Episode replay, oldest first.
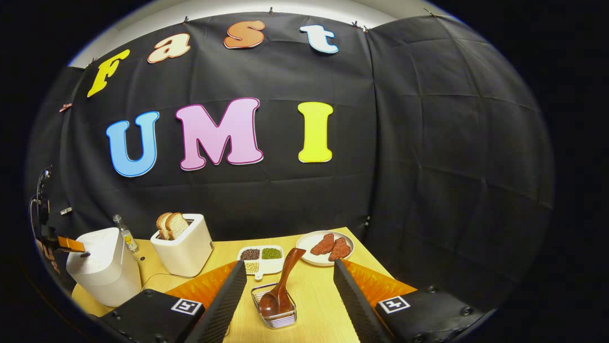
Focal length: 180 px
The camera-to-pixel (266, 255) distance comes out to 20.7 inches.
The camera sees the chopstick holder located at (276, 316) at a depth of 8.5 inches.
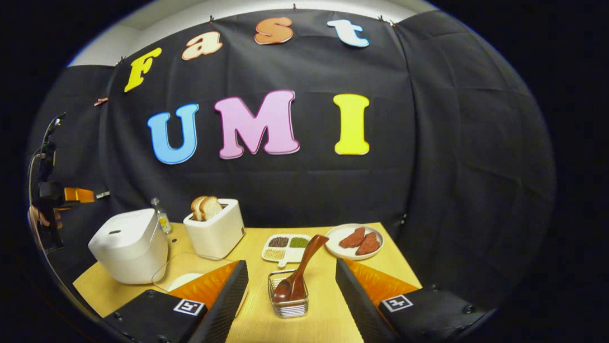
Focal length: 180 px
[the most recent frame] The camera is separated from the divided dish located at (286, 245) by 21.6 inches.
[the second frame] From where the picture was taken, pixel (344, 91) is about 28.5 inches away.
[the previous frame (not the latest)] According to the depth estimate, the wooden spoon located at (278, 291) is 10.8 inches from the camera.
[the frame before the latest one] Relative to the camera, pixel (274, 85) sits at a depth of 27.4 inches.
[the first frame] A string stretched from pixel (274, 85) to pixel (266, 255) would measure 30.4 inches.
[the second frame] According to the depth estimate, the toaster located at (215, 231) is 18.3 inches from the camera.
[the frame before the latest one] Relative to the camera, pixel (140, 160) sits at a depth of 20.5 inches.
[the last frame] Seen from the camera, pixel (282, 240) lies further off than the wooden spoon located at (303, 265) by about 10.9 inches.
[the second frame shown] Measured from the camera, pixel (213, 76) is 25.4 inches away.
